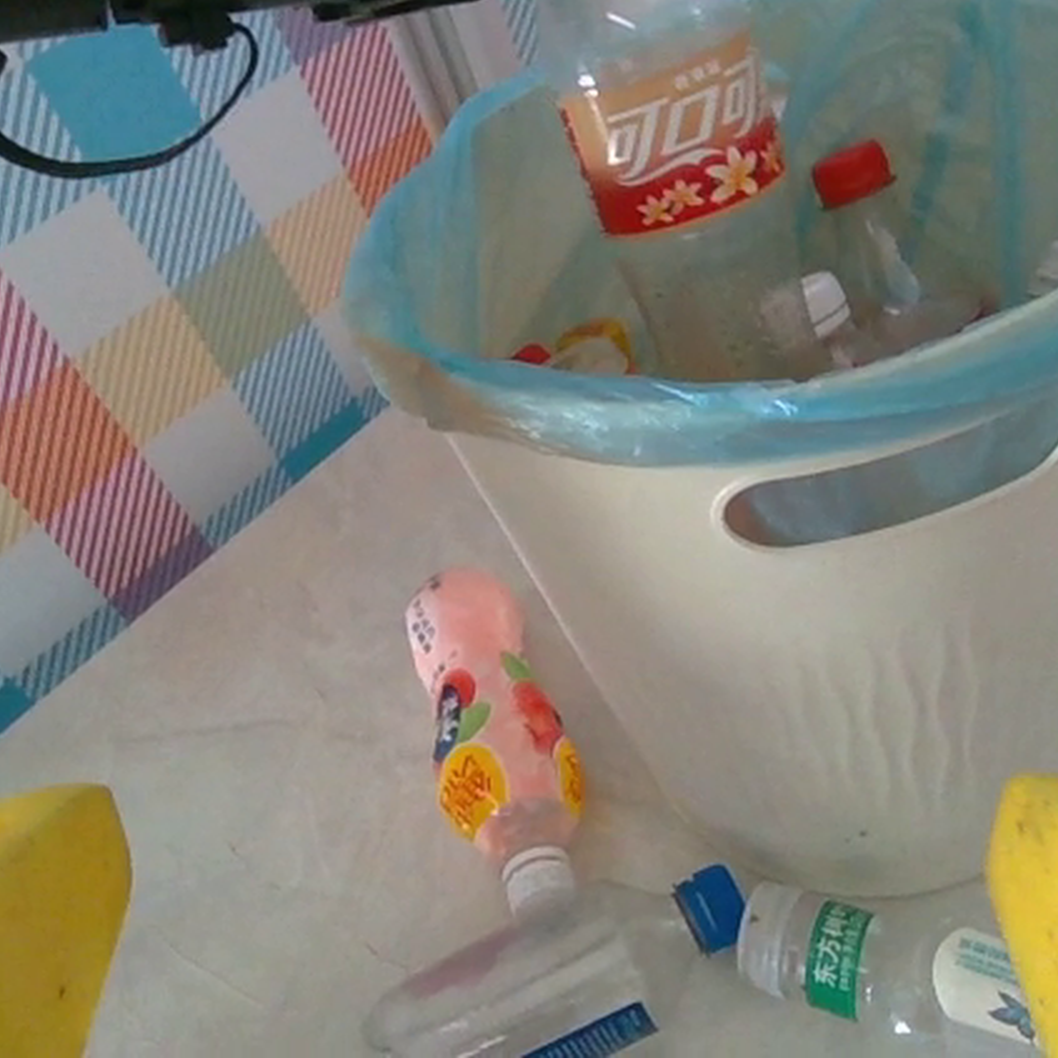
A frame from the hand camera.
- distance between the red flowered label at (676, 146) and the pink bottle at (508, 769): 0.285 m
- width of the red flowered label in scene: 0.059 m
- greater camera distance (the red flowered label, the pink bottle): The pink bottle
- gripper opening for the pink bottle: 0.063 m
